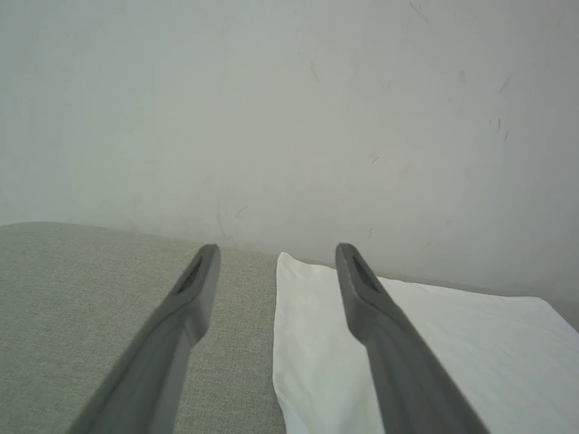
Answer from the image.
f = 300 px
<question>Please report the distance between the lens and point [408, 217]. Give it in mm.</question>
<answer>511</answer>
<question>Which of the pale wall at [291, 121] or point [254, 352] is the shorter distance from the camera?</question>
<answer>point [254, 352]</answer>
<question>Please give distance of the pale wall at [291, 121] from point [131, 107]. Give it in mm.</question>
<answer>242</answer>
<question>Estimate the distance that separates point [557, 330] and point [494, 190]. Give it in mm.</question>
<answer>246</answer>
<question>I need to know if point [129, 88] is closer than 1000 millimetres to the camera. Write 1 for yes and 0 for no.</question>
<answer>1</answer>
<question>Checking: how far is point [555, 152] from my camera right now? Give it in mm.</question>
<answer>446</answer>
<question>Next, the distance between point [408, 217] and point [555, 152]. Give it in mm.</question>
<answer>241</answer>
